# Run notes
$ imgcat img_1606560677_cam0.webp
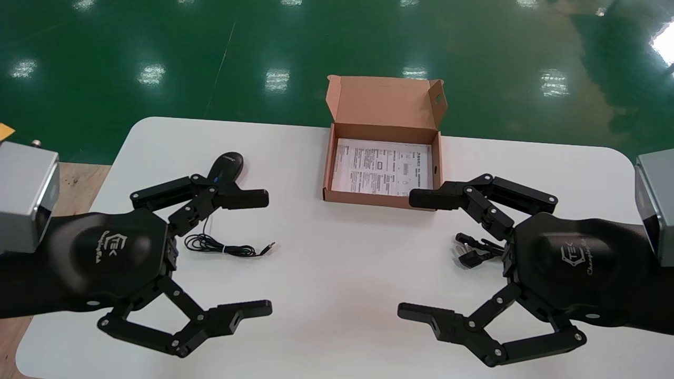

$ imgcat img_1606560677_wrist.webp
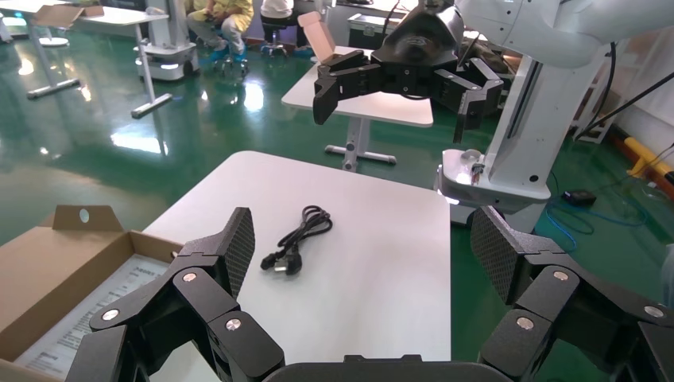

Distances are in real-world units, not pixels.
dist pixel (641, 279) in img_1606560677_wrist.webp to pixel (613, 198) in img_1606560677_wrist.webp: 3.0 ft.
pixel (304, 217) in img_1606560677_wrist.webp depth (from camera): 2.5 ft.
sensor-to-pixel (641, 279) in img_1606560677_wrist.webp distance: 6.3 ft.
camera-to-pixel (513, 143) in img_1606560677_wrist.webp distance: 5.7 ft.
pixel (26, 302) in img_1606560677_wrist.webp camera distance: 1.6 ft.
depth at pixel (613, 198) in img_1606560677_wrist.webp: 8.5 ft.
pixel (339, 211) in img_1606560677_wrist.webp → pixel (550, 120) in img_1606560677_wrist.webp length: 4.4 ft.
